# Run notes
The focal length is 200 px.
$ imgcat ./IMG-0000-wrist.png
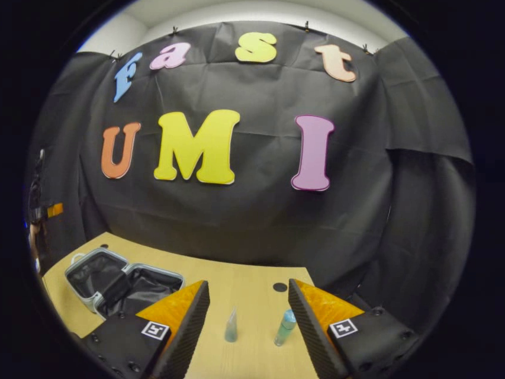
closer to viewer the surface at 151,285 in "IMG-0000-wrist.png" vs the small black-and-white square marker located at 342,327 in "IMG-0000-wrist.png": the small black-and-white square marker located at 342,327 in "IMG-0000-wrist.png"
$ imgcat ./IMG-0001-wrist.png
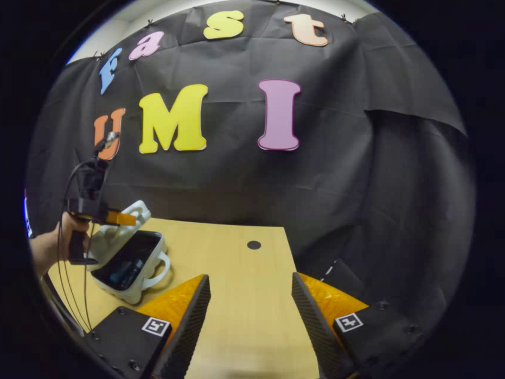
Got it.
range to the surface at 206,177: 0.818 meters
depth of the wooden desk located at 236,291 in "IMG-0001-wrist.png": 0.506 meters
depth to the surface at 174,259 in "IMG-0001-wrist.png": 0.628 meters
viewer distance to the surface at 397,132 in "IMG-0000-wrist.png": 0.669 meters
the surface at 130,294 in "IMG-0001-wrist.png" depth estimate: 0.363 meters
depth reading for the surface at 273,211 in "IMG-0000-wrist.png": 0.755 meters
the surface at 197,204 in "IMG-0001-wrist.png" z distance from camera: 0.860 meters
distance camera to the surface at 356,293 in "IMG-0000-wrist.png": 0.821 meters
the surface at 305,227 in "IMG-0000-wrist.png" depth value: 0.760 meters
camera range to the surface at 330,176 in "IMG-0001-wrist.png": 0.809 meters
